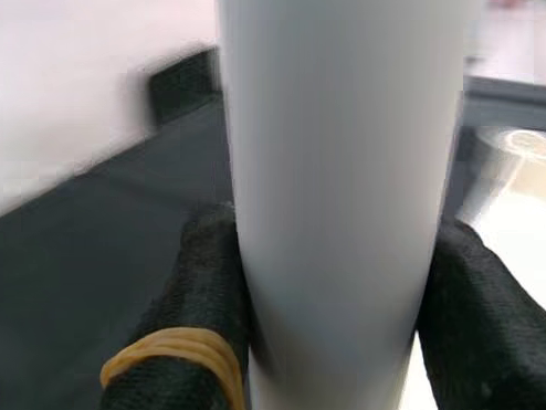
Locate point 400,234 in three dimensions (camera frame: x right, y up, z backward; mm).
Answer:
(19, -4, -64)

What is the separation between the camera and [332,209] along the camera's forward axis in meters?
0.061

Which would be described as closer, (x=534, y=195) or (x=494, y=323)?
(x=494, y=323)

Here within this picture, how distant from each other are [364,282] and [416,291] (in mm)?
12

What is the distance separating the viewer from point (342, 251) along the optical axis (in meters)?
0.063

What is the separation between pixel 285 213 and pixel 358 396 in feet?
0.127

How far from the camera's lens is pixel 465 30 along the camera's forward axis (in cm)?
5.7

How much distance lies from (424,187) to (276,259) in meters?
0.024

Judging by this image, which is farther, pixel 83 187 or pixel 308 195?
pixel 83 187

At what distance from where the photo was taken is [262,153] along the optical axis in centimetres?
6.2

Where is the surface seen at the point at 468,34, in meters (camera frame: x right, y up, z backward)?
(0.025, 0.022, -0.057)

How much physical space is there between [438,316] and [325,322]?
1.8cm

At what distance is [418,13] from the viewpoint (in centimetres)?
5.3

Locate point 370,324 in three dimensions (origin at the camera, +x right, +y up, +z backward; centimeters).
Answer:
(1.6, -1.9, -7.0)

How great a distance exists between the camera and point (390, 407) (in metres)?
0.086

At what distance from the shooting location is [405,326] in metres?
0.074

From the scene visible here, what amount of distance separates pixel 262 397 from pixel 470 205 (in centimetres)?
31.5

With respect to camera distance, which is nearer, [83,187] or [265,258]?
[265,258]

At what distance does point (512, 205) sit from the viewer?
1.097 ft

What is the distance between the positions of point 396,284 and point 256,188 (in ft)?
0.085

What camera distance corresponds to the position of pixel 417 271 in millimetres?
70
